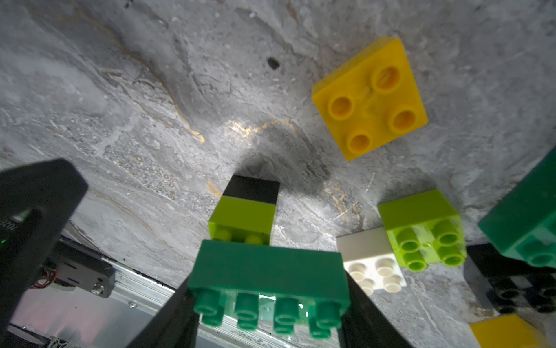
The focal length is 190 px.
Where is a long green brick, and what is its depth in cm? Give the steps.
Position in the image: (242, 274)
Edge pixels: (188, 281), (349, 297)
Size in pixels = √((349 − 188)² + (297 − 281)²) = 162 px
Physical size ≈ 5.8 cm
Depth = focal length × physical size / size in pixels = 190 × 5.8 / 162 = 6.8 cm
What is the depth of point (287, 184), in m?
0.12
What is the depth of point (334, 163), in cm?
10.3
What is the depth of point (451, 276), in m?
0.13
